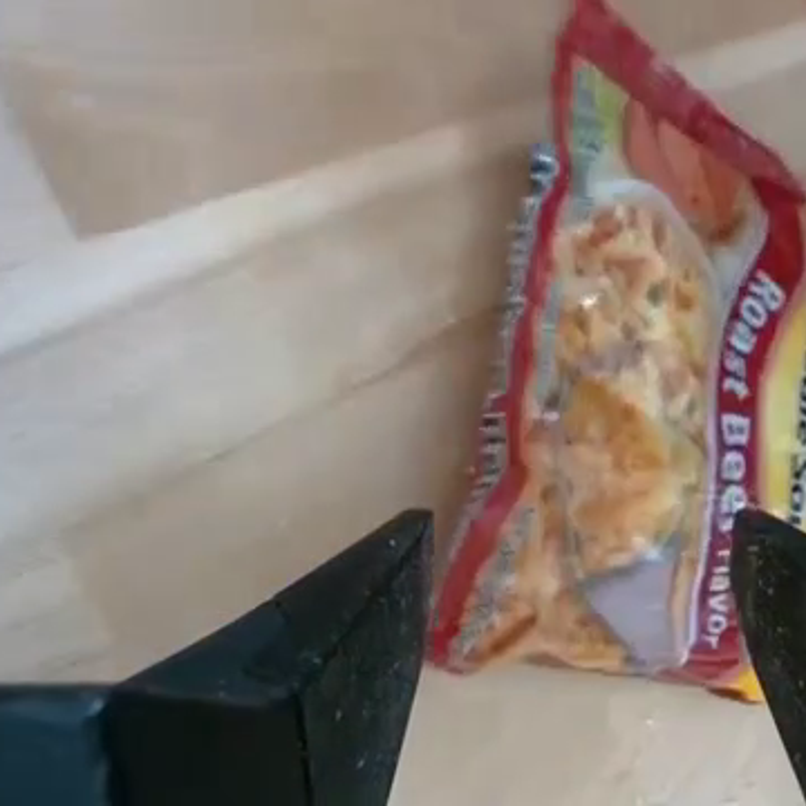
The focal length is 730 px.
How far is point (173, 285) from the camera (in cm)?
14.1
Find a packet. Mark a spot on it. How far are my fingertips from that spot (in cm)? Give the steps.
Where the fingertips would meet: at (579, 537), depth ≈ 11.0 cm
Packet: at (663, 422), depth ≈ 14.8 cm
Ahead = object depth − fingertip depth = 14.8 − 11.0 = 3.8 cm
Right of the fingertips ≈ 2.1 cm
Down from the fingertips ≈ -1.7 cm
Total distance = √(ahead² + right² + down²) = √(3.8² + 2.1² + (-1.7)²) = 4.7 cm
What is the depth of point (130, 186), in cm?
13.8
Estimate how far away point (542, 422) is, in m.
0.142
